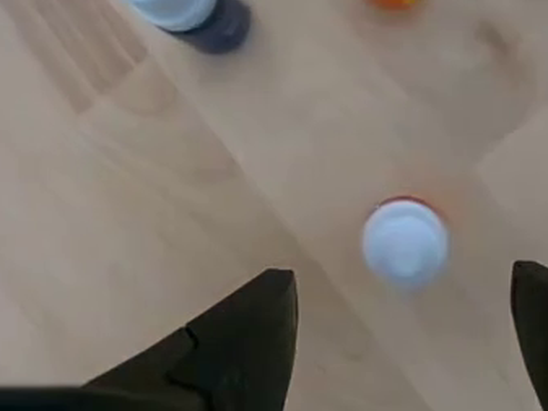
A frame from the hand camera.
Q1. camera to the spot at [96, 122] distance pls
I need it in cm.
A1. 16 cm

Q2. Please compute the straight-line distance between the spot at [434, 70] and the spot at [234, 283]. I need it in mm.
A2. 80 mm

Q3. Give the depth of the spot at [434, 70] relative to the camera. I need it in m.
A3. 0.13 m

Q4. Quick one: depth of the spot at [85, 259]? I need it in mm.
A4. 162 mm

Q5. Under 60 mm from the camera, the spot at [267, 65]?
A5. No

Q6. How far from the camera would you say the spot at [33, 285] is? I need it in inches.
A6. 7 in

